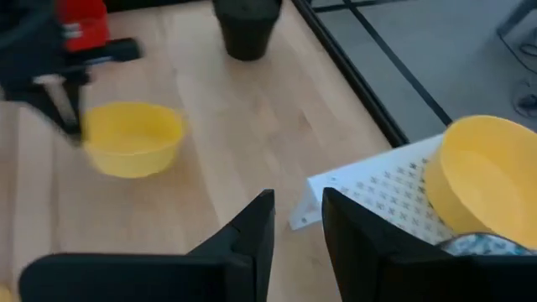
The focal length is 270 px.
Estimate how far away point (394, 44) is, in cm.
192.2
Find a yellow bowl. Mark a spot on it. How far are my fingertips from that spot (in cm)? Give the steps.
Where the fingertips would meet: at (295, 198), depth: about 10.9 cm
Yellow bowl: at (132, 129), depth: about 34.3 cm
Forward = object depth - fingertip depth = 34.3 - 10.9 = 23.4 cm
Right of the fingertips: about -18.4 cm
Down from the fingertips: about -4.7 cm
Distance = sqrt(forward^2 + right^2 + down^2) = sqrt(23.4^2 + (-18.4)^2 + (-4.7)^2) = 30.1 cm
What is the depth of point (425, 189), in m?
0.253
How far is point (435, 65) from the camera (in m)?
1.855
